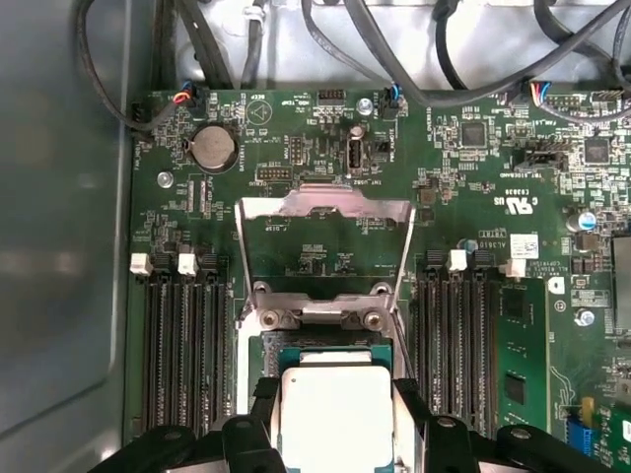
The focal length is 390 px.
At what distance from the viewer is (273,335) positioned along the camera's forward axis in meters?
0.168

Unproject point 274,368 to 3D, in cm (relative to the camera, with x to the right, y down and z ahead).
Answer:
(-1.6, 5.4, 16.5)

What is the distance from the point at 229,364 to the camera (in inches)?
7.01

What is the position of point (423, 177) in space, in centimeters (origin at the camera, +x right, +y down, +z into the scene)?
(5.2, -3.0, 18.4)

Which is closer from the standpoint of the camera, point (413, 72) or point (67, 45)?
point (67, 45)

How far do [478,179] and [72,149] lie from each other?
0.567ft

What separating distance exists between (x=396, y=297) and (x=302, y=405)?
0.209 feet

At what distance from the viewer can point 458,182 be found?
0.184 meters

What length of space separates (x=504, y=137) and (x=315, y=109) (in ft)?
0.299

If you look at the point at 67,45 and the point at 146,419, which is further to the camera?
the point at 146,419

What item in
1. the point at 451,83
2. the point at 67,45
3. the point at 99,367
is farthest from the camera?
the point at 451,83

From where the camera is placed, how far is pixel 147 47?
0.200 m

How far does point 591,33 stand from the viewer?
0.169 meters

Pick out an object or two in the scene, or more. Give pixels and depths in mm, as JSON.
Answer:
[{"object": "cpu cover", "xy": [325, 202], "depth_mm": 184}, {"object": "green board", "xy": [297, 148], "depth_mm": 186}]

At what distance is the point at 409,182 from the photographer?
18.4 centimetres

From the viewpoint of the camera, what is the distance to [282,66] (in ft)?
0.668

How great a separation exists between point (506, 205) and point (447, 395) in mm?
92

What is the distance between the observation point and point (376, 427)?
0.151m
